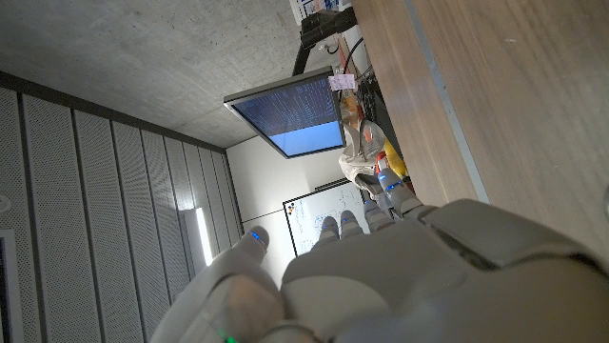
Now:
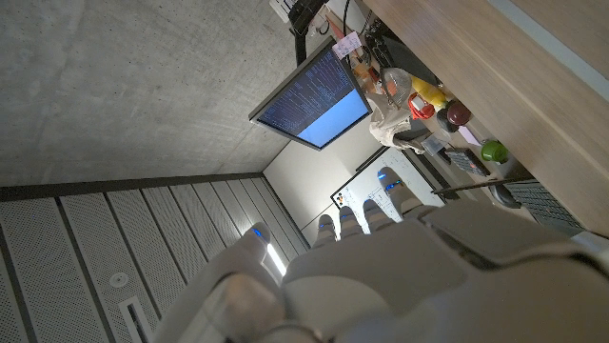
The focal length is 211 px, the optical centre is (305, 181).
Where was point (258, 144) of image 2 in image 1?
[230, 121]
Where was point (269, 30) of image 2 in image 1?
[281, 22]
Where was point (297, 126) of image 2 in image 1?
[271, 128]
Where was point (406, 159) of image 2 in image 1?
[361, 199]
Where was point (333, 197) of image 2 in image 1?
[285, 204]
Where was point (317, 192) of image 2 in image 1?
[272, 194]
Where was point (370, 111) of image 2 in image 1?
[344, 145]
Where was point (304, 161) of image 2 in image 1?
[270, 159]
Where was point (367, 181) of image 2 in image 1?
[322, 203]
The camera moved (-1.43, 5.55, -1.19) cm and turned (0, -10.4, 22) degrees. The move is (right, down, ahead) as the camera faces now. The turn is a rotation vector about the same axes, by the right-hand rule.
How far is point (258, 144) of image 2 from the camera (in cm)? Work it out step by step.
Same point in image 1: (230, 121)
Lens distortion: small
Without the rotation = (230, 121) rotated by (0, 10.4, -22) degrees = (254, 148)
Shift in x = 254 - 258 = -4 px, too small to triangulate
Depth by eye ≈ 224.5 cm
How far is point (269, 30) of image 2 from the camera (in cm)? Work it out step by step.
Same point in image 1: (281, 22)
Lens distortion: small, but non-square pixels can throw off triangulation
Depth by eye ≈ 127.5 cm
